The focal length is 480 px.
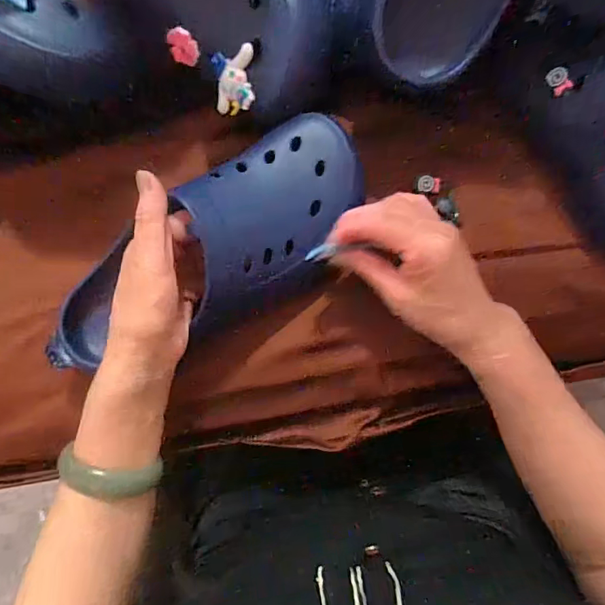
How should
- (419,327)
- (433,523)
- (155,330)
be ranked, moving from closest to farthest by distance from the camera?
1. (155,330)
2. (419,327)
3. (433,523)

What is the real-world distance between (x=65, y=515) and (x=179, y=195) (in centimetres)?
21.8

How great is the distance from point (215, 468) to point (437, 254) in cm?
30.4

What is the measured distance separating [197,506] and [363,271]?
283 mm

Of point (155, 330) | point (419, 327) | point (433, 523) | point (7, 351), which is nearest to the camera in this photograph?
point (155, 330)

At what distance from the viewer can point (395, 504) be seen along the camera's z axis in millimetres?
391

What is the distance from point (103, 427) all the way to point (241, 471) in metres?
0.184

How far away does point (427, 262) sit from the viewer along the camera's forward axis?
299 millimetres

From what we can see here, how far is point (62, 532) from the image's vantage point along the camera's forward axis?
0.303 metres

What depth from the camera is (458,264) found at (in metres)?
0.302

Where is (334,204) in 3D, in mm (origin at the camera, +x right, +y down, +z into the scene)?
(24, -73, 354)

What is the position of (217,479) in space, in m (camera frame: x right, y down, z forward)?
(-0.081, 0.170, 0.457)

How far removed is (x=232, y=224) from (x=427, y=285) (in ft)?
0.445

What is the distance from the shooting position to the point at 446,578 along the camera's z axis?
1.117 feet

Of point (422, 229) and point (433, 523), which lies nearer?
point (422, 229)

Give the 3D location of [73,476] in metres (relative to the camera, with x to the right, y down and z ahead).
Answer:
(-0.147, 0.112, 0.307)

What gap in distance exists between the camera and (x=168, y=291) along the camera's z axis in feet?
0.973

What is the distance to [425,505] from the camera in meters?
0.379

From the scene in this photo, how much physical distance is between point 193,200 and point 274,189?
0.061 meters

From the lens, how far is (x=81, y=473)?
0.308m

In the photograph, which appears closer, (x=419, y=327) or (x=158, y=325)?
(x=158, y=325)

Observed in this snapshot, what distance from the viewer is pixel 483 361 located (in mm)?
319

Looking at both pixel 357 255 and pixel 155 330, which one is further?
pixel 357 255
